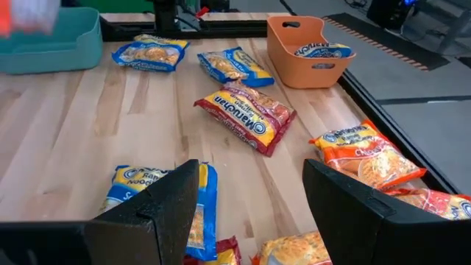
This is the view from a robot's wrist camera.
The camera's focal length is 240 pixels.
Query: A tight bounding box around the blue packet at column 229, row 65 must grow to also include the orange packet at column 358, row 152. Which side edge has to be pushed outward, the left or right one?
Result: Right.
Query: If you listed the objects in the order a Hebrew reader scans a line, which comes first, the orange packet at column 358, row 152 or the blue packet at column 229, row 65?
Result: The orange packet.
